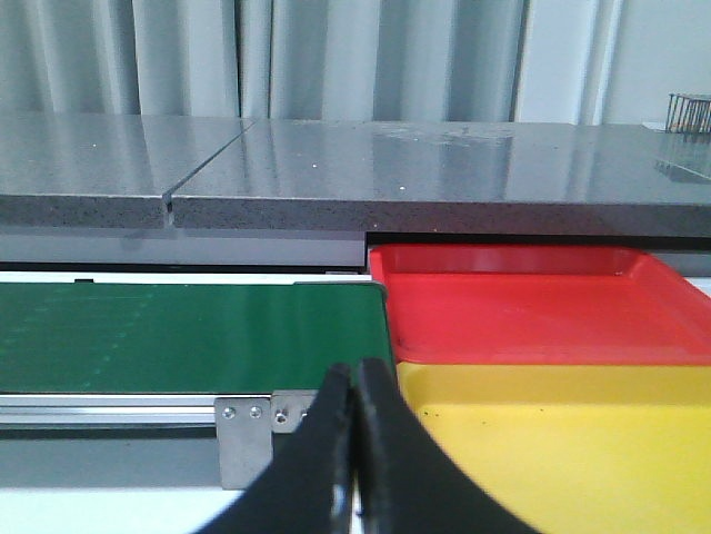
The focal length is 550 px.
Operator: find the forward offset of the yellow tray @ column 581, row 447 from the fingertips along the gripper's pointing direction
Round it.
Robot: Approx. 21 cm
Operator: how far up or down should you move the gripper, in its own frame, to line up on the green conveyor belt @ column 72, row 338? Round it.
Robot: Down 12 cm
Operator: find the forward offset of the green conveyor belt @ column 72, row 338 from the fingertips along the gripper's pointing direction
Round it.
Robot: Approx. 23 cm
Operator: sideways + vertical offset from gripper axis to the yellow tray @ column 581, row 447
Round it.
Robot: Right 15 cm, then down 19 cm
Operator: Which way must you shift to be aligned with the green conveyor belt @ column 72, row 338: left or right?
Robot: Left
